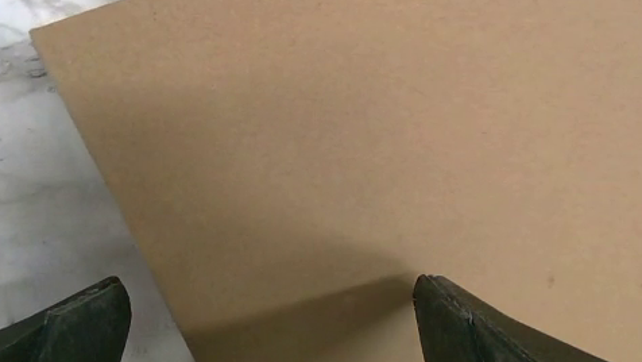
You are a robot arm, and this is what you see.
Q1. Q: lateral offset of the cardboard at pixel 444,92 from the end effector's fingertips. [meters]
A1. Right: 0.047 meters.

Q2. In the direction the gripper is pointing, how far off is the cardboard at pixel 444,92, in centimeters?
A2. 3.5 centimeters.

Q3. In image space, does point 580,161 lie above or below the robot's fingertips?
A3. Above.

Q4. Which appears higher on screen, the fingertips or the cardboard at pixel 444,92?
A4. The cardboard at pixel 444,92.

